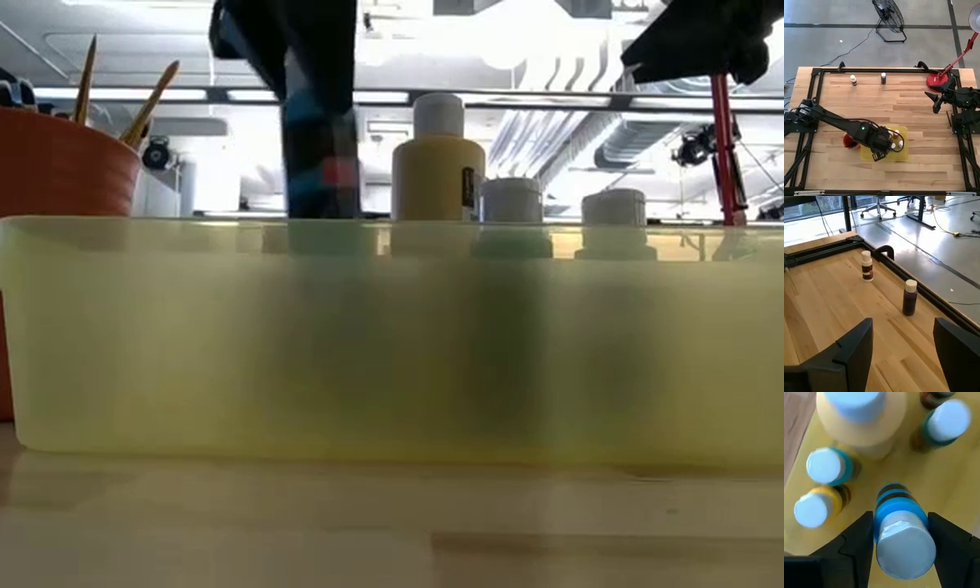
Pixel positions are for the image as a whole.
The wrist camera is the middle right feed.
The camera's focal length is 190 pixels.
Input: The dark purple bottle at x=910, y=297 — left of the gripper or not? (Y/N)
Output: N
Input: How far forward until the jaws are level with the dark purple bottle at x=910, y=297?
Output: 32.6 centimeters
